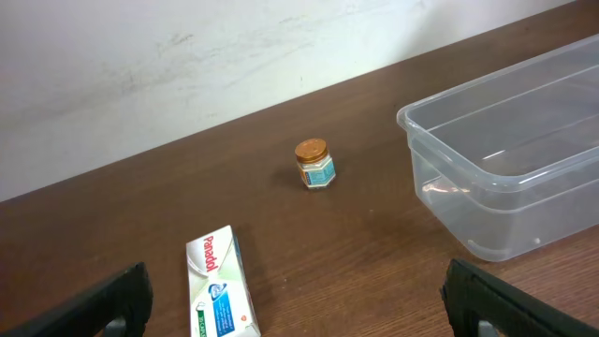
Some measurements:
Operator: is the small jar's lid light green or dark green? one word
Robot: Brown
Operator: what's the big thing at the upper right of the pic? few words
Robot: a clear plastic bin
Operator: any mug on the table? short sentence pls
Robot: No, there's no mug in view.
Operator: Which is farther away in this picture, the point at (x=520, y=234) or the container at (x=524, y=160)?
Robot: The container at (x=524, y=160).
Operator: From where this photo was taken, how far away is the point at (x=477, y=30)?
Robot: Around 64.7cm.
